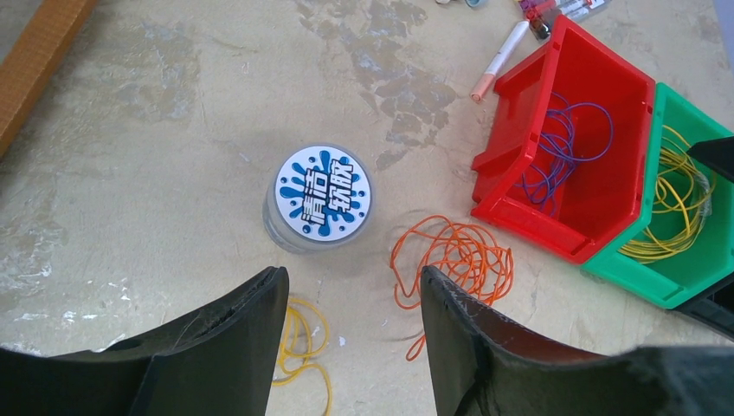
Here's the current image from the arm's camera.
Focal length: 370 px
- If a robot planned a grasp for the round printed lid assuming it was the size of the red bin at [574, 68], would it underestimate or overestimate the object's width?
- overestimate
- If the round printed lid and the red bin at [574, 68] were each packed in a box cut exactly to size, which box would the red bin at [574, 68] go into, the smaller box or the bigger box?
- the bigger box
